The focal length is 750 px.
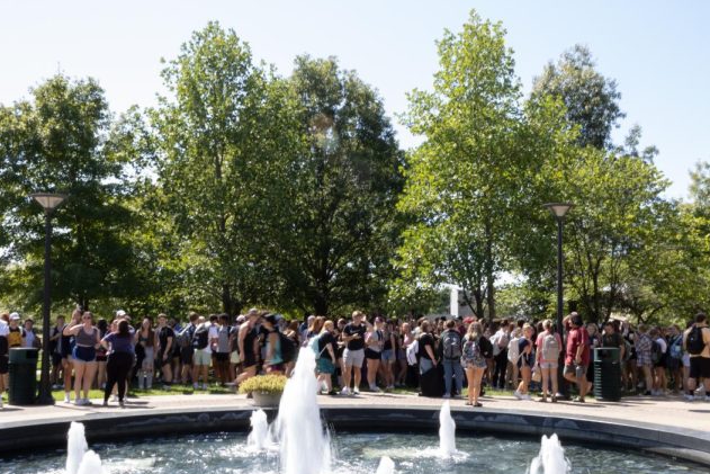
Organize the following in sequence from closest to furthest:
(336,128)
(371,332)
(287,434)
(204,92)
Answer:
1. (287,434)
2. (371,332)
3. (204,92)
4. (336,128)

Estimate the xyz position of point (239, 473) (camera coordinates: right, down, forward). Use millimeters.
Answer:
(-1481, 3029, 9601)

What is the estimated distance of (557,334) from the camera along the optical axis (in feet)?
54.7

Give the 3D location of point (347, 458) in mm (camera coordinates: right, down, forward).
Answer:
(-111, 3164, 10596)

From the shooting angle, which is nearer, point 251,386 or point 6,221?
point 251,386

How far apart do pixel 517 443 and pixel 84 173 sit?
2792cm

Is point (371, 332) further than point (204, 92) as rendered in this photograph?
No

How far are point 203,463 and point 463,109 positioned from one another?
22.0 meters

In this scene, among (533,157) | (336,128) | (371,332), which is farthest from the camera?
(336,128)

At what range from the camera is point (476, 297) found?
30140 millimetres

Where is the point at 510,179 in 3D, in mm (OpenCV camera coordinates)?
(6109, -2260, 29136)

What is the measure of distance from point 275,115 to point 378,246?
9.57 meters

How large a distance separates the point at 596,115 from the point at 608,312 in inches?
748

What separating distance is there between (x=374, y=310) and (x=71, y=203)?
53.6 feet

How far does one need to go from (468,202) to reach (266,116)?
37.7ft

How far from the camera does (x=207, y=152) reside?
35.4 meters

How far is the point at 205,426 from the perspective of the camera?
13.1 metres

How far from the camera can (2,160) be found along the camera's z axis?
111ft

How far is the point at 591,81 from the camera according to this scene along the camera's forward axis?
45.8 meters

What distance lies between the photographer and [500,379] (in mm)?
20800

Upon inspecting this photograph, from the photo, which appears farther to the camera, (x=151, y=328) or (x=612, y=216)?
(x=612, y=216)

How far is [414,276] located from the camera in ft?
100.0

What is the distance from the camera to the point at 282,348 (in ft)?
56.4
